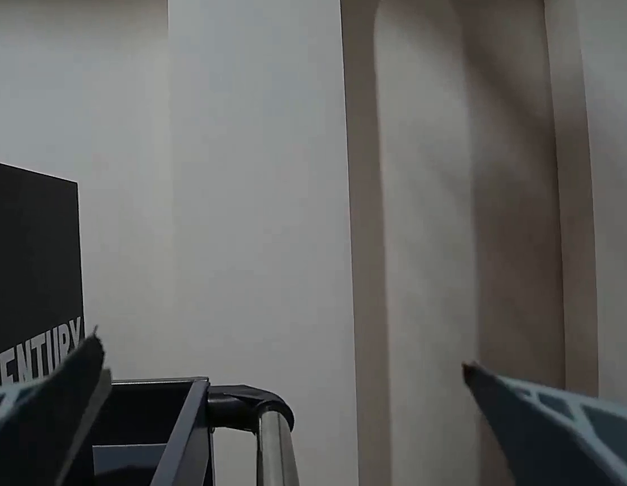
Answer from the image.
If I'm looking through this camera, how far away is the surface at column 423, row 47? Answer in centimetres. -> About 180.3 cm.
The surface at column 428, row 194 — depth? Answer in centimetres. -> Around 180.2 cm.
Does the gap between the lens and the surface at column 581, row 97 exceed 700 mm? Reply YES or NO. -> YES
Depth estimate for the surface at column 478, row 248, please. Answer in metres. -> I'd say 1.830 m.
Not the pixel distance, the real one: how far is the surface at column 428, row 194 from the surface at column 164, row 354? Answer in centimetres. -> That's roughly 98.0 cm.
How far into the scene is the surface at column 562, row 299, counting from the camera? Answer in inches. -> Estimated at 73.8 in.
